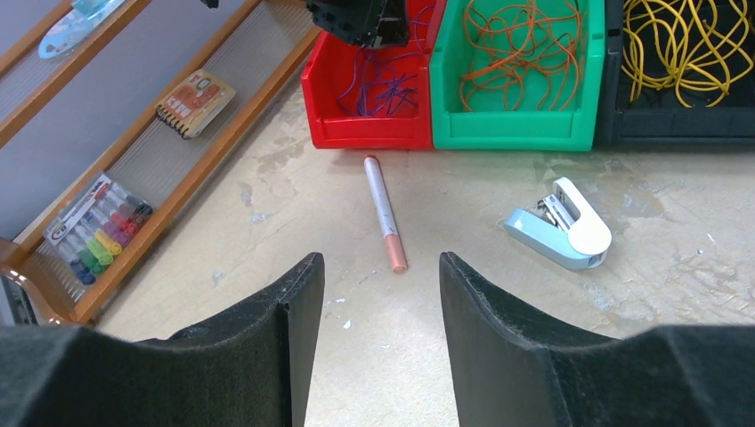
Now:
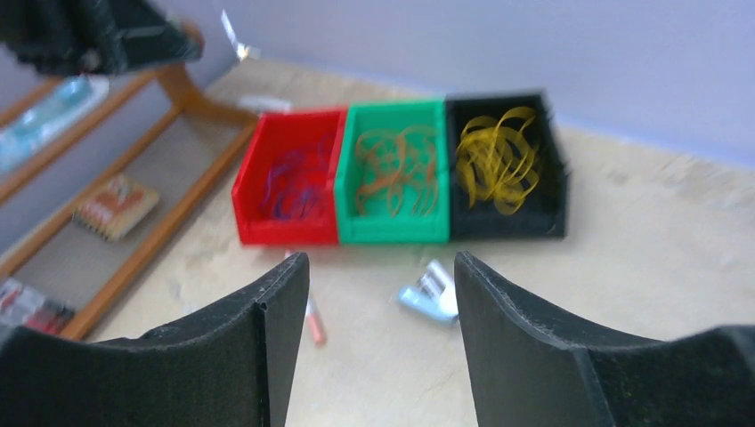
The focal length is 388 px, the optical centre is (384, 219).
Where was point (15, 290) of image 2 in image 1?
[106, 185]
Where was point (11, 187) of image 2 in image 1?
[68, 66]
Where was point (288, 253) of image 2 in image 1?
[368, 157]
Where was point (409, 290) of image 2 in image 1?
[525, 213]
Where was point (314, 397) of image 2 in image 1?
[388, 335]
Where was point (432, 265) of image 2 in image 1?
[561, 185]
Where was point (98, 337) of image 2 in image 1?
[175, 239]
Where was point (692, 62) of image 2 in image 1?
out of view
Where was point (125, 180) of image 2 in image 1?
[204, 74]
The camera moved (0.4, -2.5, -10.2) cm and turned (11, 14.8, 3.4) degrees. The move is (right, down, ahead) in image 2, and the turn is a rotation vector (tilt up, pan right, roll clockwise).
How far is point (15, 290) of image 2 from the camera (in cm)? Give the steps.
In image 1: (106, 185)
Lens distortion: small
Corrected for the turn = (106, 185) rotated by (-11, -14.8, -3.4) degrees = (-88, 286)
Shift in x = -88 - 15 = -103 px
Pixels from centre = -88 - 384 = -472 px
Depth = (focal length * move right - pixels from centre * move ahead) / shift = (388 * 0.4 - (-472) * (-10.2)) / (-103) = (155.2 - 4814.4) / (-103) = -4659.2 / (-103) = 45.2 cm
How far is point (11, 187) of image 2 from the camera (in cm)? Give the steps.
In image 1: (68, 66)
Lens distortion: small
Corrected for the turn = (68, 66) rotated by (-11, -14.8, -3.4) degrees = (-128, 141)
Shift in x = -128 - 11 = -139 px
Pixels from centre = -128 - 384 = -512 px
Depth = (focal length * move right - pixels from centre * move ahead) / shift = (388 * 0.4 - (-512) * (-10.2)) / (-139) = (155.2 - 5222.4) / (-139) = -5067.2 / (-139) = 36.5 cm
